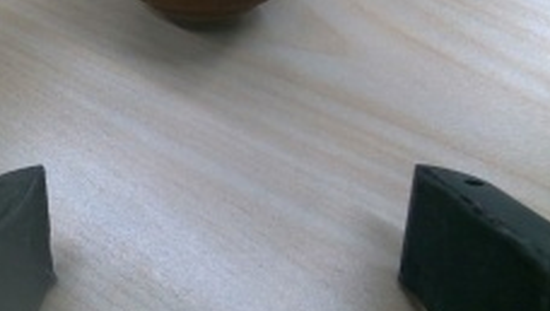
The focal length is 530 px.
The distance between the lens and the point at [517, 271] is 71 millimeters.
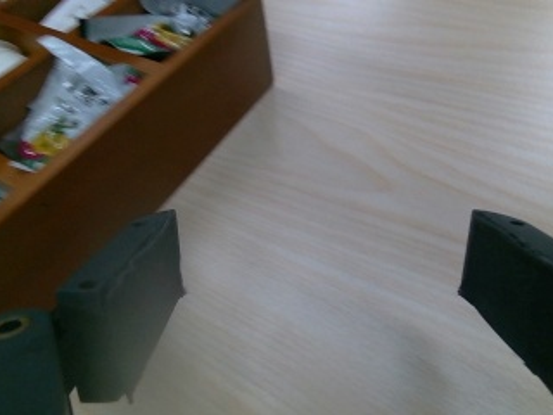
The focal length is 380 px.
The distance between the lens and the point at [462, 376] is 121 millimeters.
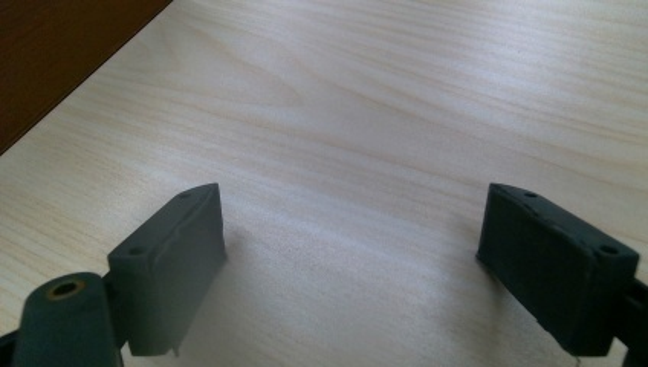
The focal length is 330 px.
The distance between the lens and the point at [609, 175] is 115 millimeters.
